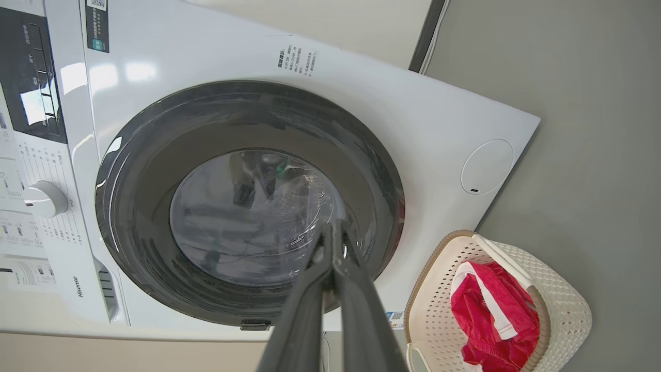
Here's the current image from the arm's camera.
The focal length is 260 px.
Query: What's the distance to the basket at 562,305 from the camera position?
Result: 11.9 in
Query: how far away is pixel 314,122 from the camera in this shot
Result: 12.7 in
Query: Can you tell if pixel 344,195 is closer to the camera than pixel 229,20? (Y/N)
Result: N
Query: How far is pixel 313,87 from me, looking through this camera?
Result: 13.5 in
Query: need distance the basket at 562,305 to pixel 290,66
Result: 17.9 in
